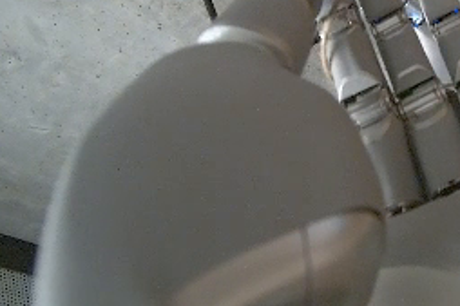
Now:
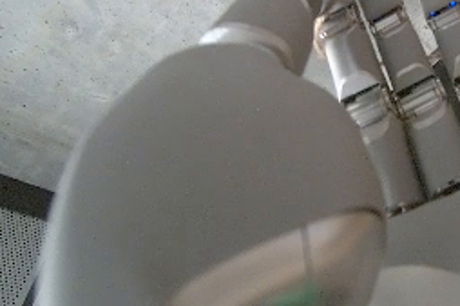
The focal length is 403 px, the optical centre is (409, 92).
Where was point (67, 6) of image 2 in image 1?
[10, 36]
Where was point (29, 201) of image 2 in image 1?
out of view
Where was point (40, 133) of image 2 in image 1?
out of view
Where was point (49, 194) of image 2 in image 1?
out of view
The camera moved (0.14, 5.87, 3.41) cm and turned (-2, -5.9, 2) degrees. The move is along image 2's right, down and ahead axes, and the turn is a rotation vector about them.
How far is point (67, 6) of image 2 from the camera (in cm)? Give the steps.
In image 1: (10, 36)
Lens distortion: small, but non-square pixels can throw off triangulation
Depth ≈ 82.6 cm
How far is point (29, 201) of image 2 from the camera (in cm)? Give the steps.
In image 1: out of view, so can't triangulate
Depth ≈ 107.9 cm
